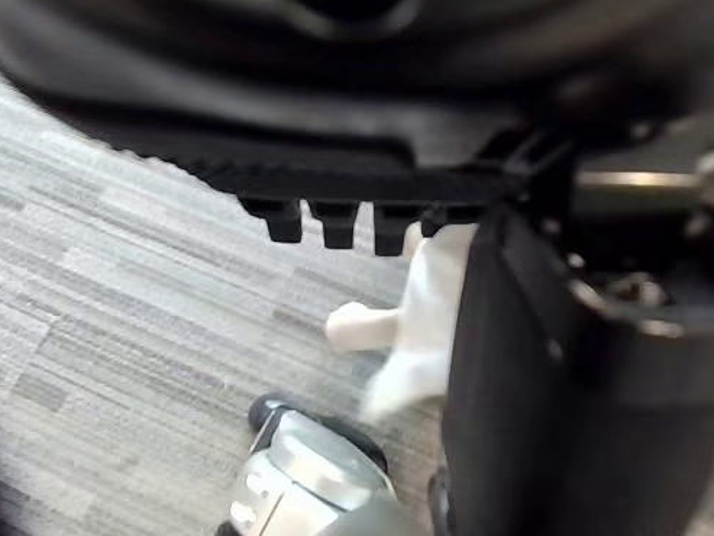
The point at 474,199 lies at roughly 5.5 cm from the camera.
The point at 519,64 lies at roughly 4.2 cm from the camera.
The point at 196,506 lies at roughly 53.6 cm from the camera.
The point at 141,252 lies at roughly 63.2 cm from the camera.
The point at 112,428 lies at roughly 56.7 cm from the camera.
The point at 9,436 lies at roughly 57.1 cm from the camera.
